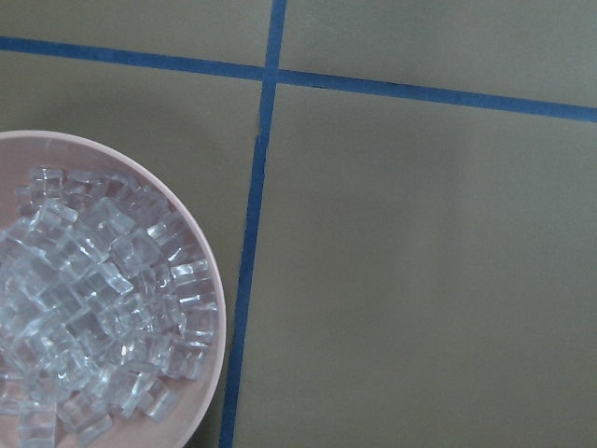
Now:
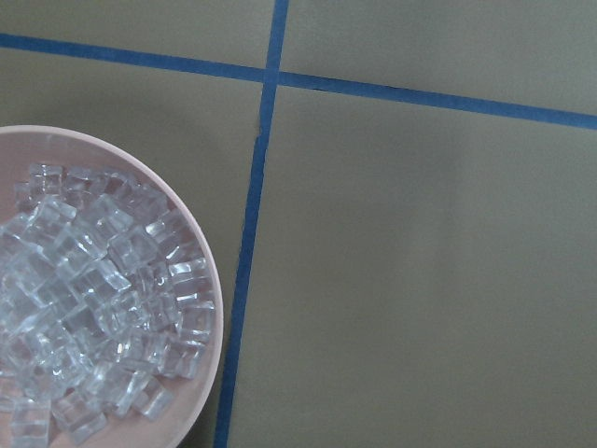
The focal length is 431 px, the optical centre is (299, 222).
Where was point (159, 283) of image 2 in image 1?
[162, 285]
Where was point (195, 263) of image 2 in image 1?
[197, 265]
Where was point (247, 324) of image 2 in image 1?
[251, 323]
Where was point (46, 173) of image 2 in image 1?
[46, 176]
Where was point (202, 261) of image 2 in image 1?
[204, 263]
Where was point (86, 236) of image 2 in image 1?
[87, 239]
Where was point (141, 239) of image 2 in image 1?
[143, 241]
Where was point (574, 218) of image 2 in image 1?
[578, 213]
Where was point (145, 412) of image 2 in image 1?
[150, 413]
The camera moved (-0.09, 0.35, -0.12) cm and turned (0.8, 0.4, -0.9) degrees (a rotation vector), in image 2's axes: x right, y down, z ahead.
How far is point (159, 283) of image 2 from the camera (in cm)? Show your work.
Match in image 1: (162, 285)
Lens distortion: small
Corrected for the turn = (162, 285) rotated by (-0.8, -0.4, 0.9) degrees = (157, 289)
Parallax in y = 289 - 283 = 6 px, too small to triangulate
Depth ≈ 26.6 cm
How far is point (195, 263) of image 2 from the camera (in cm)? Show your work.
Match in image 1: (197, 265)
Lens distortion: small
Corrected for the turn = (197, 265) rotated by (-0.8, -0.4, 0.9) degrees = (193, 270)
Parallax in y = 270 - 263 = 7 px, too small to triangulate
Depth ≈ 26.3 cm
